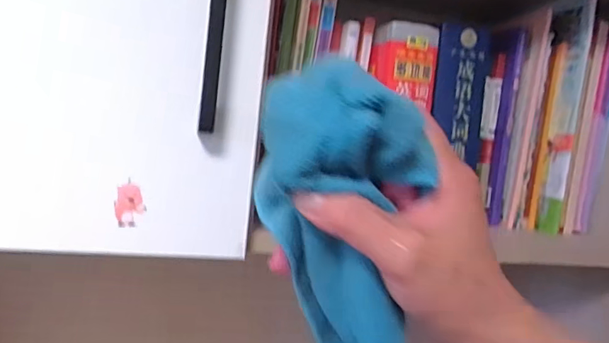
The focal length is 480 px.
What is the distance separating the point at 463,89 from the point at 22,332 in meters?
0.630

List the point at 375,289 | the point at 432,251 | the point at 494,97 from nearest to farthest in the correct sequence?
the point at 432,251
the point at 375,289
the point at 494,97

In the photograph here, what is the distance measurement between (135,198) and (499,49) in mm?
463

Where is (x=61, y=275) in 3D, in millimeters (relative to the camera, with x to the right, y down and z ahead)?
(-328, 140, 648)

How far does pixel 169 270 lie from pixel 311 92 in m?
0.548

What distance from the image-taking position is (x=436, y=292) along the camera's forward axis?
21.8 centimetres

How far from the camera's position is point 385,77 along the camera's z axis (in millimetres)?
525

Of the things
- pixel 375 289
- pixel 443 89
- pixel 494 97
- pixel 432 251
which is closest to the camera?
pixel 432 251

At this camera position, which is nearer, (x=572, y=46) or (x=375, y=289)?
(x=375, y=289)

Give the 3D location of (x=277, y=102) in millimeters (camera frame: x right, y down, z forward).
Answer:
(-13, -33, 233)

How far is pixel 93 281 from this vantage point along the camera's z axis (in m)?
0.669

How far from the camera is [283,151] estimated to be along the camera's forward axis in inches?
9.00

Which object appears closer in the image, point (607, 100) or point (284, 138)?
point (284, 138)

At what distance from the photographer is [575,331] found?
0.598 meters

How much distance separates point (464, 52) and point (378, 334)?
0.392 metres

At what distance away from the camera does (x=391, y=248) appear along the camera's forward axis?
217 millimetres

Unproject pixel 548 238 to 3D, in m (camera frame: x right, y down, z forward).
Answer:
(0.297, 0.082, 0.592)

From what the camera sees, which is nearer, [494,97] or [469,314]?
[469,314]

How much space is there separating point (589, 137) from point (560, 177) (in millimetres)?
71

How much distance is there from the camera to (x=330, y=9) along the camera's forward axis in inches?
20.26

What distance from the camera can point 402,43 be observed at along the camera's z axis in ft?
1.696

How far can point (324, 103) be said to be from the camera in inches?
8.46
